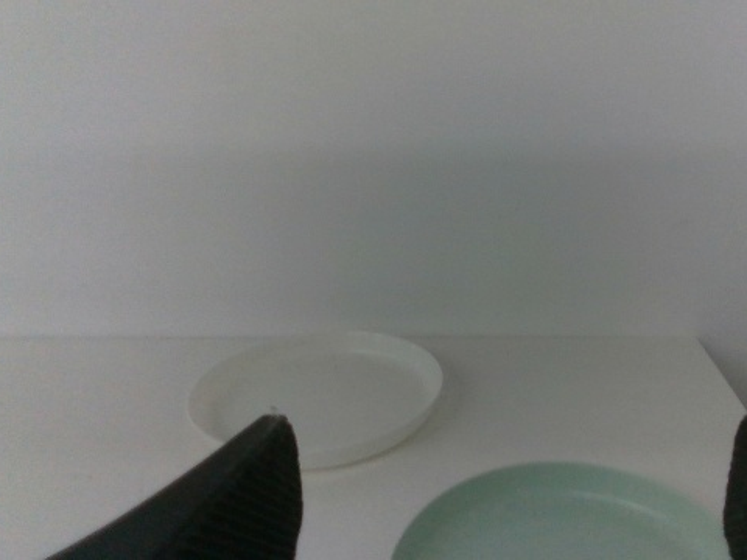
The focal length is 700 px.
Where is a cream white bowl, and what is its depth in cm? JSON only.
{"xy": [313, 395], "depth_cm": 54.1}
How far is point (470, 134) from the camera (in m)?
0.608
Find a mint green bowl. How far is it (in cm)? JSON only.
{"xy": [556, 514], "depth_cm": 42.3}
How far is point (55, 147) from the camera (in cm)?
59.9
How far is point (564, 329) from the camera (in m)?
0.675
